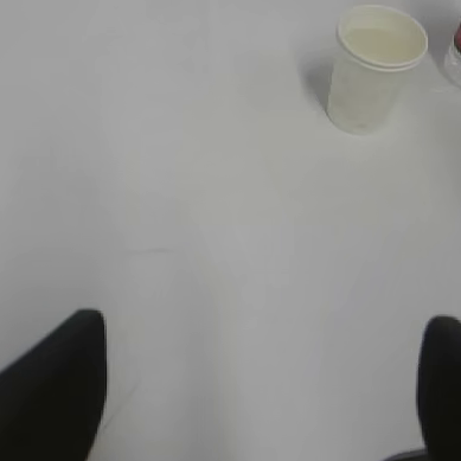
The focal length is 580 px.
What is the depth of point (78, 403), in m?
0.103
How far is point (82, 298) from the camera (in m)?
0.392
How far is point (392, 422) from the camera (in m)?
0.353
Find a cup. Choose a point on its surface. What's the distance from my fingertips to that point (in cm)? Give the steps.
Where the fingertips would meet: pixel (269, 340), depth ≈ 12.0 cm
Cup: pixel (381, 39), depth ≈ 46.9 cm
Ahead = object depth - fingertip depth = 46.9 - 12.0 = 34.9 cm
Right of the fingertips ≈ 9.6 cm
Down from the fingertips ≈ -15.0 cm
Total distance = √(ahead² + right² + down²) = √(34.9² + 9.6² + (-15.0)²) = 39.2 cm
